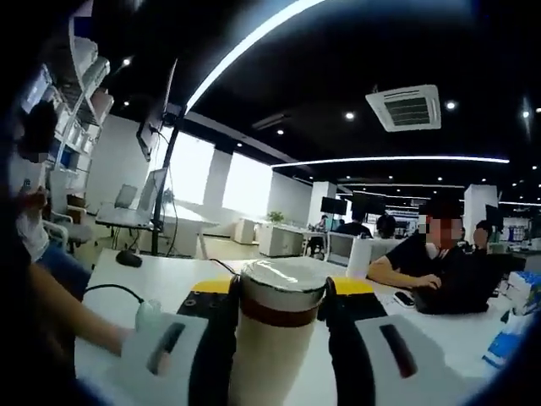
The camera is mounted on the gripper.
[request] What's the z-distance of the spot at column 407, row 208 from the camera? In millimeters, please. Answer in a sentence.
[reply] From where the picture was taken, the spot at column 407, row 208 is about 4974 millimeters away.
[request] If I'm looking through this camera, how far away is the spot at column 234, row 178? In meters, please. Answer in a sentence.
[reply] The estimated depth of the spot at column 234, row 178 from the camera is 5.265 meters.
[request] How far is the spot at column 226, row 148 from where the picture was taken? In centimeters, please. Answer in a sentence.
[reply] The z-distance from the camera to the spot at column 226, row 148 is 504.2 centimeters.
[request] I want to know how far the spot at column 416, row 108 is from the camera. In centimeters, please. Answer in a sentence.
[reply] The estimated depth of the spot at column 416, row 108 from the camera is 162.3 centimeters.
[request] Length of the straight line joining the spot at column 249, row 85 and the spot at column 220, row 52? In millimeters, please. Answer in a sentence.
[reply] The Euclidean distance from the spot at column 249, row 85 to the spot at column 220, row 52 measures 881 millimeters.
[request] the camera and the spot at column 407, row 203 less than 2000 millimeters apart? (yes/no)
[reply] no
